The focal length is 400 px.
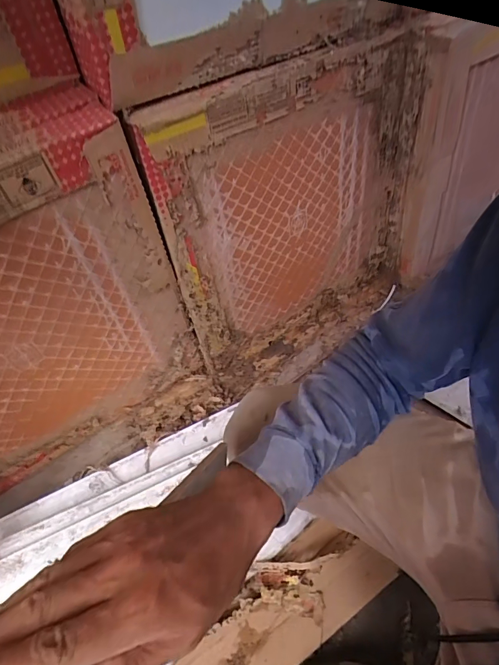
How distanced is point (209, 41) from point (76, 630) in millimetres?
586

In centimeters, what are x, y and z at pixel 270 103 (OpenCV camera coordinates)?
(3.1, -33.5, 58.7)

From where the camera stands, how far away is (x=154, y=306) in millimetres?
693

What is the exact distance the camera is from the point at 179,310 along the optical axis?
0.732 metres

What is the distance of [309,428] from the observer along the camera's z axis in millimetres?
340

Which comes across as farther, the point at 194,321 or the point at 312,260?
the point at 312,260

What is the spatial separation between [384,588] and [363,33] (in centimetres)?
90.7

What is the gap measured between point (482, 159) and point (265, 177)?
20.21 inches

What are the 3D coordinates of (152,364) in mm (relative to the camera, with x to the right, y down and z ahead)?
(-188, 63, 778)

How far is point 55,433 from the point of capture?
733 millimetres

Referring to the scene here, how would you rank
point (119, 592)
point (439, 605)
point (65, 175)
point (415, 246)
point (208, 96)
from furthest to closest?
point (415, 246) → point (208, 96) → point (65, 175) → point (439, 605) → point (119, 592)

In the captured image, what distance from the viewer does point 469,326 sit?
12.14 inches

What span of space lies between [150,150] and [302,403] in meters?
0.389

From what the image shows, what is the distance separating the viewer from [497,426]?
0.322m

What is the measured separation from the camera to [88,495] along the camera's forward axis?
71.7 cm

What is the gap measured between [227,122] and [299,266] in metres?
0.336

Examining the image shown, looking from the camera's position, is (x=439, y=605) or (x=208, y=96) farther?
(x=208, y=96)

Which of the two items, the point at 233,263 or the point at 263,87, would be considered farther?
the point at 233,263

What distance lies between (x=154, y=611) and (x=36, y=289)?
45.5 centimetres

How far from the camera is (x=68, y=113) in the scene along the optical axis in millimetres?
481

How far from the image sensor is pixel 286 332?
36.14 inches

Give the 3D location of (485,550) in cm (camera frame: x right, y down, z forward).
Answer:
(23.9, 22.1, 40.7)

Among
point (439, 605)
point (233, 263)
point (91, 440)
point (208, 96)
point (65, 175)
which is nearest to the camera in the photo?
point (439, 605)
